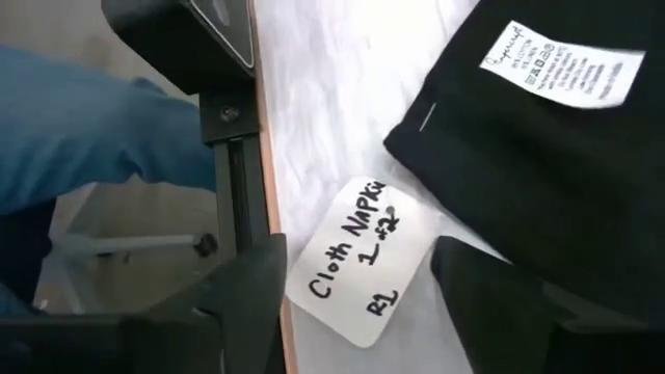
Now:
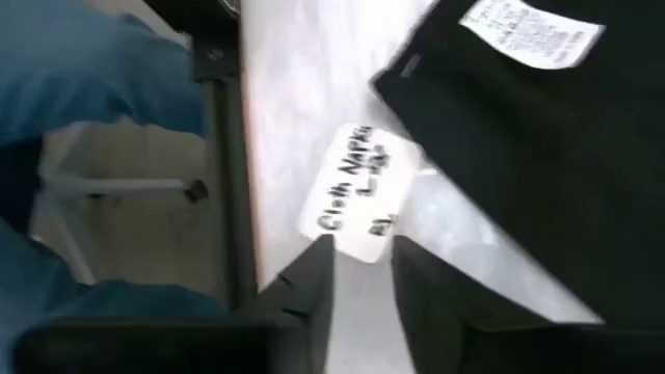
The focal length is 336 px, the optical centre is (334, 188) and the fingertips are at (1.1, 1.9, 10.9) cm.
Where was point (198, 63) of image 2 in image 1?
[210, 126]
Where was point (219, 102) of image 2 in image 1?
[234, 164]
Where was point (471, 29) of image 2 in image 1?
[494, 72]
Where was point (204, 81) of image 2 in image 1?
[217, 144]
